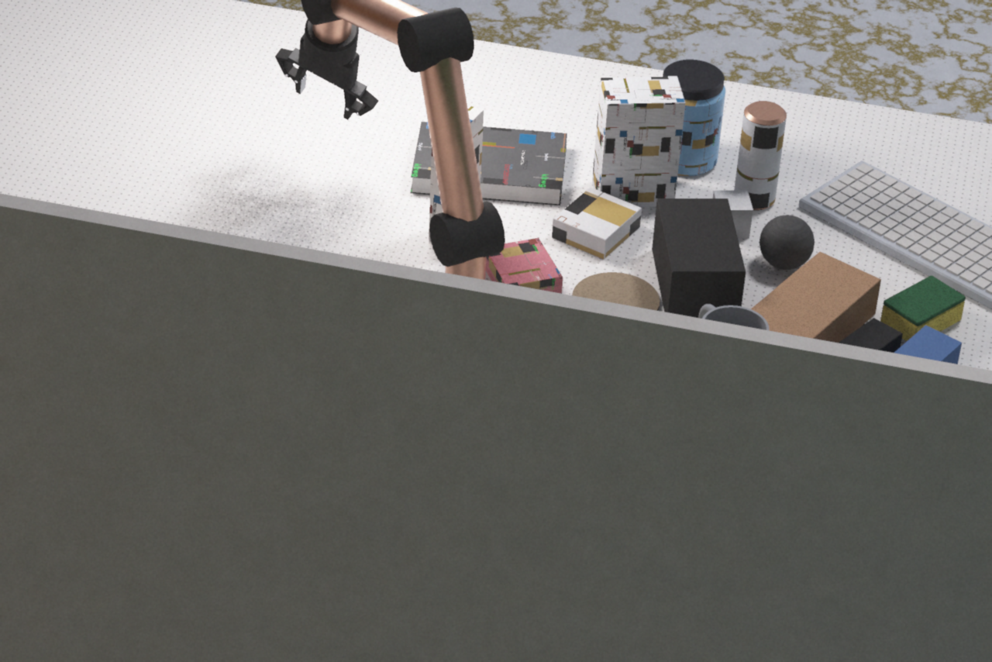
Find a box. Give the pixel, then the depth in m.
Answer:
[697, 255], 2.982 m

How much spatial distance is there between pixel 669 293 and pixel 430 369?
0.572 m

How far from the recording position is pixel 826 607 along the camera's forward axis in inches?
99.98

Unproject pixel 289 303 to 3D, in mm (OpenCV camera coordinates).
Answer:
(-200, -27, 2470)

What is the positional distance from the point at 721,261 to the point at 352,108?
19.98 inches

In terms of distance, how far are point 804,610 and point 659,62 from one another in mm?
2453

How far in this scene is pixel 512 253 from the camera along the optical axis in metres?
3.054

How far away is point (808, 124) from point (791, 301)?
1.546 ft

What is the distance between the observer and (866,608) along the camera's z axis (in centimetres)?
252.8

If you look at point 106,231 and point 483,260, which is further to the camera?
point 483,260

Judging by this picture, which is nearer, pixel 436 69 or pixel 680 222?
pixel 436 69

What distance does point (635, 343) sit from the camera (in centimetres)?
240.0

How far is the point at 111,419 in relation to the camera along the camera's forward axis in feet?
8.586

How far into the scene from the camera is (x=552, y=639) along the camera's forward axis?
2655 mm

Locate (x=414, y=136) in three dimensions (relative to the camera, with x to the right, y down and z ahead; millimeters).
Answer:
(-106, -251, 3294)

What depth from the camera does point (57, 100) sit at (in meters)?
3.324

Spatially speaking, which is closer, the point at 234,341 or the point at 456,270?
the point at 234,341

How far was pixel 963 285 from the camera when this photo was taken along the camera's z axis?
10.062 feet
